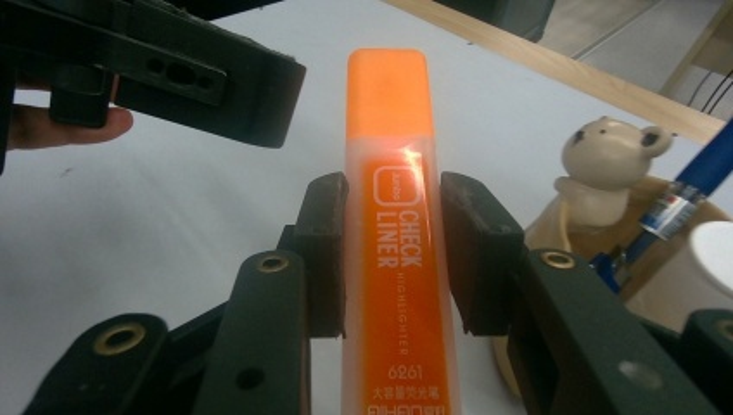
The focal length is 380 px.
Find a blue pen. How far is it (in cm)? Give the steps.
Pixel: (706, 172)
Edges: (663, 195), (687, 219)
Size in pixels = √((687 - 663)² + (219 - 195)²) = 34 px
Physical size ≈ 1.1 cm
Depth = focal length × physical size / size in pixels = 380 × 1.1 / 34 = 12.3 cm
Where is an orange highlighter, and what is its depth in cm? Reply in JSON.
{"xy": [398, 376], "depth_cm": 7.1}
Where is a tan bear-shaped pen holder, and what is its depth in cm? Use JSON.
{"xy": [586, 223], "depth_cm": 12.9}
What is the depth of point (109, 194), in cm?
22.5
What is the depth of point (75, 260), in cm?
19.4
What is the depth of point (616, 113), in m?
0.315
